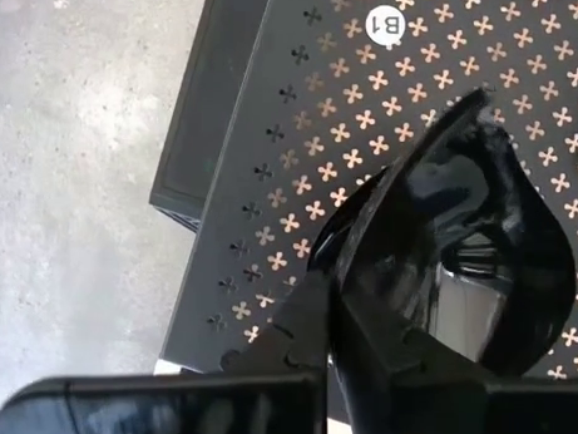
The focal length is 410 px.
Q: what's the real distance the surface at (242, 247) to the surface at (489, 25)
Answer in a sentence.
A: Measured point to point, the surface at (242, 247) and the surface at (489, 25) are 13.0 centimetres apart.
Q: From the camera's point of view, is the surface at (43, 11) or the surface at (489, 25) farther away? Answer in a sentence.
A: Ranking the surface at (489, 25) and the surface at (43, 11) by depth, the farther comes out as the surface at (43, 11).
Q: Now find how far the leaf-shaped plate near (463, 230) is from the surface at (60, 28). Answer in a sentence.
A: Measured in 3D, the distance from the surface at (60, 28) to the leaf-shaped plate near (463, 230) is 137.9 centimetres.
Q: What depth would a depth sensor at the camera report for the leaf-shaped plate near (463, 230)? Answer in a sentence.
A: Seen from the camera, the leaf-shaped plate near (463, 230) lies at a depth of 13.5 centimetres.
